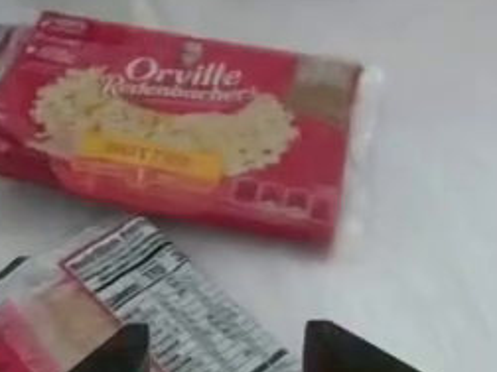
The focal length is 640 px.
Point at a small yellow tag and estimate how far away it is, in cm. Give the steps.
Pixel: (192, 164)
Opposite edges: (79, 144), (221, 169)
Span in pixels = sqrt((221 - 79)^2 + (169 - 144)^2) = 144 px
True span: about 5.9 cm
Distance = focal length * true span / span in pixels = 640 * 5.9 / 144 = 26.2 cm
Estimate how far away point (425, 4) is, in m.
0.32
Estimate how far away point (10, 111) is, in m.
0.28
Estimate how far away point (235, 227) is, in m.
0.24
